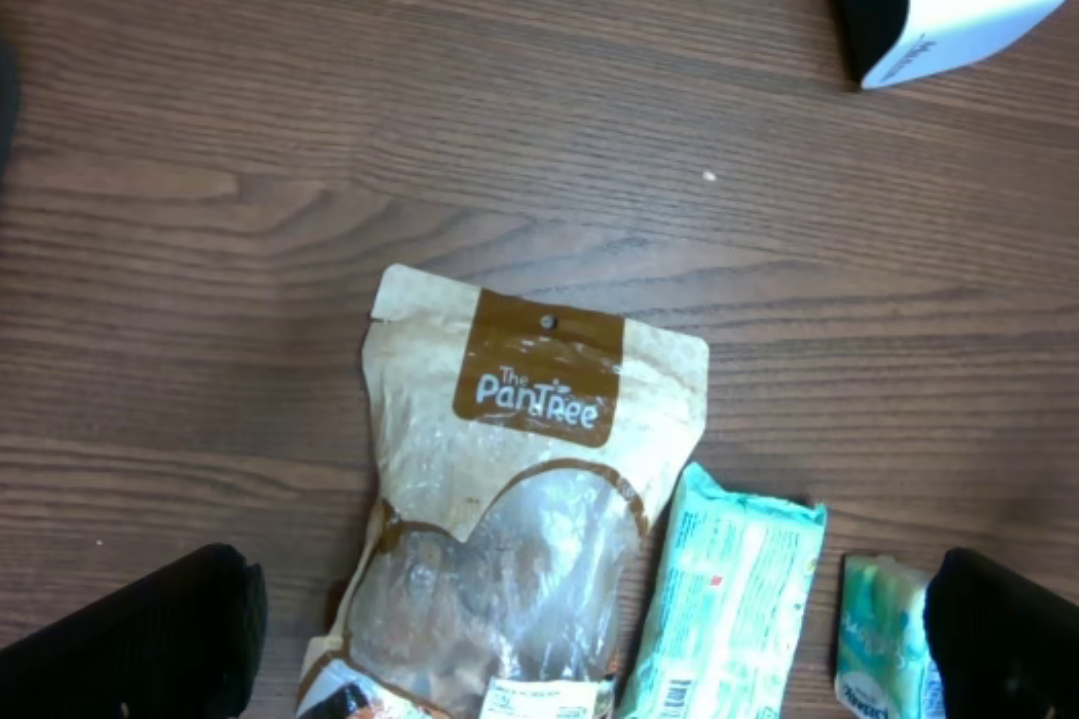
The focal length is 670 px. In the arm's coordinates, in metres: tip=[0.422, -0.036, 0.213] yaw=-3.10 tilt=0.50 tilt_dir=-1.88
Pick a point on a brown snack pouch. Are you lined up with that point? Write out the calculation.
Brown snack pouch: pixel (529, 492)
Where the gripper would land: (488, 435)
Offset right in the image ≈ 0.017 m
Offset up in the image ≈ -0.024 m
Image right, in the arm's axes = (cos(yaw), sin(yaw)) = (cos(-3.10), sin(-3.10)) = (-0.999, -0.042)
Image up, in the arm's axes = (-sin(yaw), cos(yaw)) = (0.042, -0.999)
Move = offset right · image right + offset up · image up = 0.017 · (-0.999, -0.042) + (-0.024) · (0.042, -0.999) = (-0.018, 0.023) m
New position = tip + move = (0.422, -0.036) + (-0.018, 0.023) = (0.404, -0.013) m
Length of the move = √((-0.018)² + 0.023²) = 0.029 m
Lined up (within 0.02 m)? 0.029 ≥ 0.02, so no
